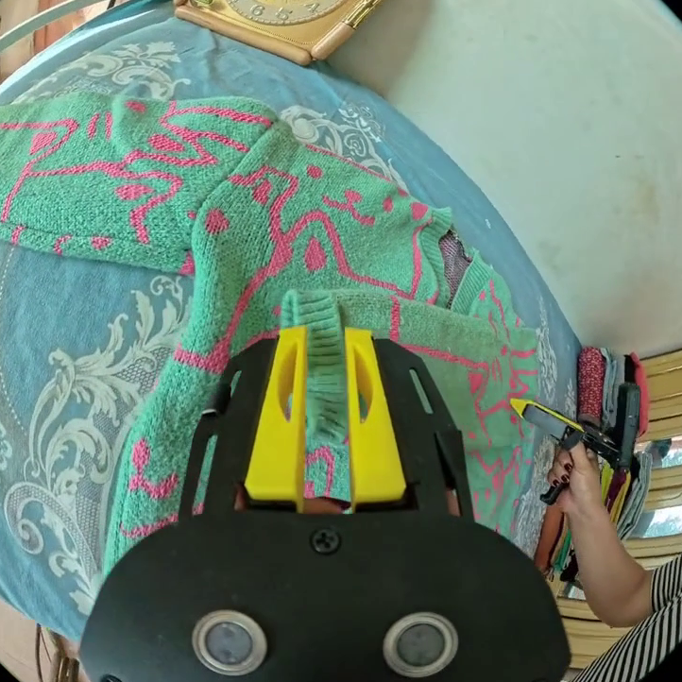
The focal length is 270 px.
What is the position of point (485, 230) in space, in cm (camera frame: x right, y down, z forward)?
(36.3, -27.2, 57.7)

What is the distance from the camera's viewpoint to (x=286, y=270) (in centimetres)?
23.4

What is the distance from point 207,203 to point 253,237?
5.0 centimetres

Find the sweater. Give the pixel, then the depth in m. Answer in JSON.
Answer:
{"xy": [276, 238], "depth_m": 0.230}

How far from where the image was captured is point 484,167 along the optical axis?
594mm

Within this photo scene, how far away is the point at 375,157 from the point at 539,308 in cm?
73.8

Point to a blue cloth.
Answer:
(10, 351)

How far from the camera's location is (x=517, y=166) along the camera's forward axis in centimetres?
55.3

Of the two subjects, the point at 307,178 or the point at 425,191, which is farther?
the point at 425,191

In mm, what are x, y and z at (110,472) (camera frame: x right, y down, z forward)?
(-171, 100, 136)

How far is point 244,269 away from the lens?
0.20 metres

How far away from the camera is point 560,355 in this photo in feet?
2.79

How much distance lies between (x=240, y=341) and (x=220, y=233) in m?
0.09

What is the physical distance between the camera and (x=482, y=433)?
346mm

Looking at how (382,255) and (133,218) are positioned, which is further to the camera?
(382,255)

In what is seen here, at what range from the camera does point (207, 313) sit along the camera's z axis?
169 millimetres

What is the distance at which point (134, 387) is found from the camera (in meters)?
0.16

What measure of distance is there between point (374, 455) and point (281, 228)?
0.23 metres

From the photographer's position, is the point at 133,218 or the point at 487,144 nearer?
the point at 133,218
